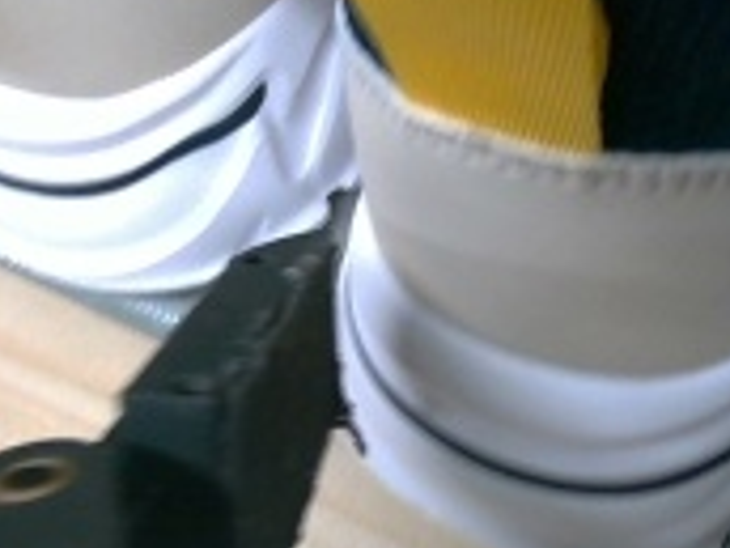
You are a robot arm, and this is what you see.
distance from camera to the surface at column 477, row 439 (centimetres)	11
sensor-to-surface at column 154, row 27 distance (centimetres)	14
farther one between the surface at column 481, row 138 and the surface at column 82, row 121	surface at column 82, row 121
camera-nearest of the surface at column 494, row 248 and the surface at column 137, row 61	surface at column 494, row 248
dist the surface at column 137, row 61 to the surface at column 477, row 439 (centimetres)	8
